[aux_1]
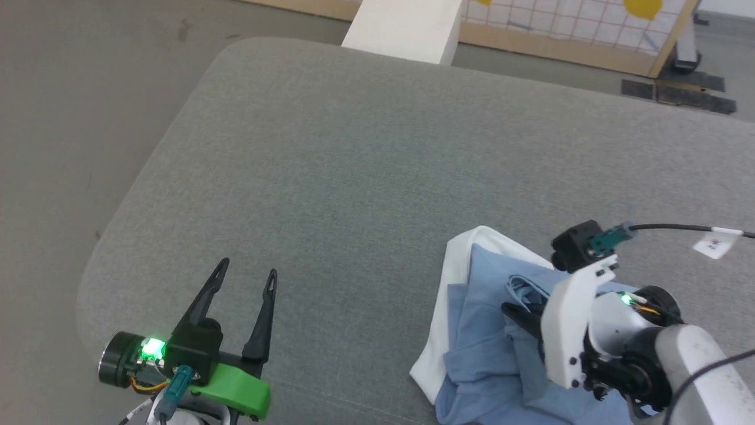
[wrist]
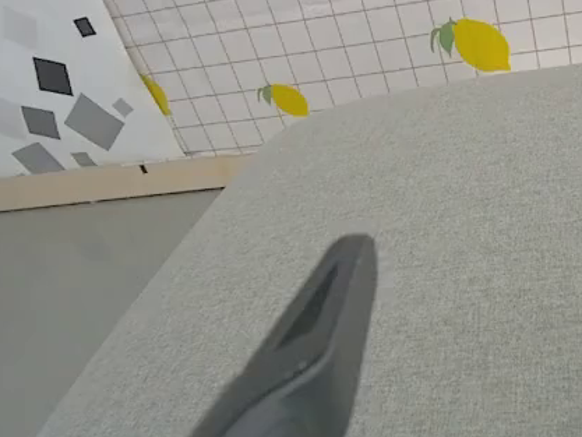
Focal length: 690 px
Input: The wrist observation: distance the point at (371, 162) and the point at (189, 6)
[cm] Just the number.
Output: 75.2
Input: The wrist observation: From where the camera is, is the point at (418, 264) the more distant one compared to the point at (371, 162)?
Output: no
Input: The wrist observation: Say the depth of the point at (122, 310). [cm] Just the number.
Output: 111.9
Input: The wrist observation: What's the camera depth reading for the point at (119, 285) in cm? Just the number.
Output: 118.9
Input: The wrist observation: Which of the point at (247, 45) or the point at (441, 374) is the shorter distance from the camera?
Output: point at (441, 374)
